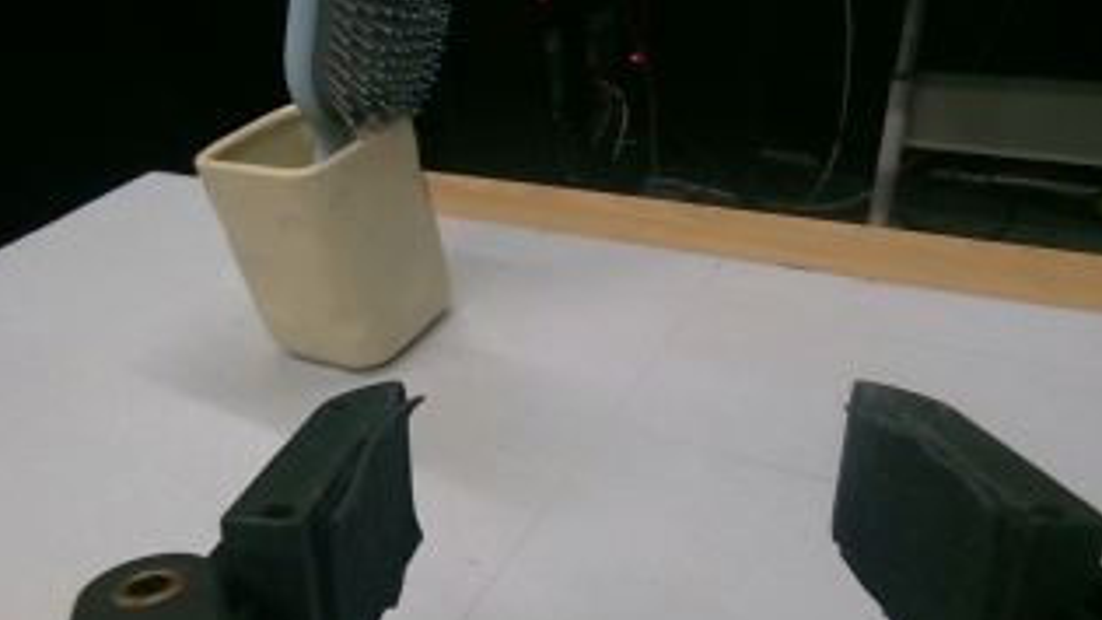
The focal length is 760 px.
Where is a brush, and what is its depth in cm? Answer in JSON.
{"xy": [362, 40], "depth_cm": 30.6}
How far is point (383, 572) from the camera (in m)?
0.091
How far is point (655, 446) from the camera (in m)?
0.317
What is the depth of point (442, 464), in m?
0.325
